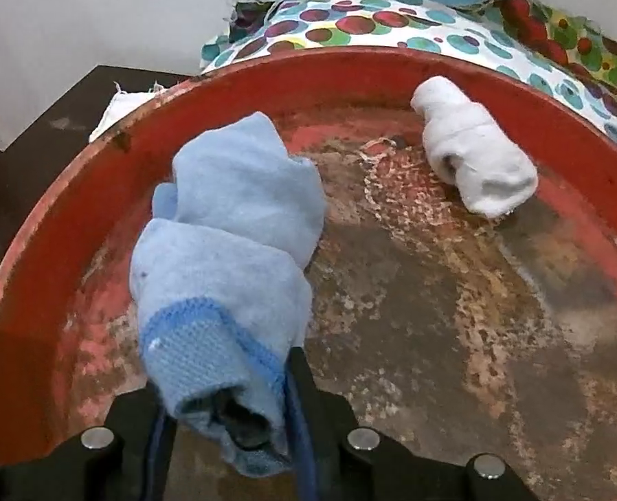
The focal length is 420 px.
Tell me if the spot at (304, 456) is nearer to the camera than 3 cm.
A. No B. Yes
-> A
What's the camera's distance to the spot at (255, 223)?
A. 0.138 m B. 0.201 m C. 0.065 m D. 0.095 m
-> A
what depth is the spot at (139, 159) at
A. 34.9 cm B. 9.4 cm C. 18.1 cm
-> C
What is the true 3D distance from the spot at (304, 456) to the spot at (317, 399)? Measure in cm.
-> 1.4 cm.
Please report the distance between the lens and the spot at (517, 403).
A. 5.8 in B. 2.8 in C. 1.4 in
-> A
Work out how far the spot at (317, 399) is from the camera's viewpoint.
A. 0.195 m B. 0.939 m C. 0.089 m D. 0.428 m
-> C
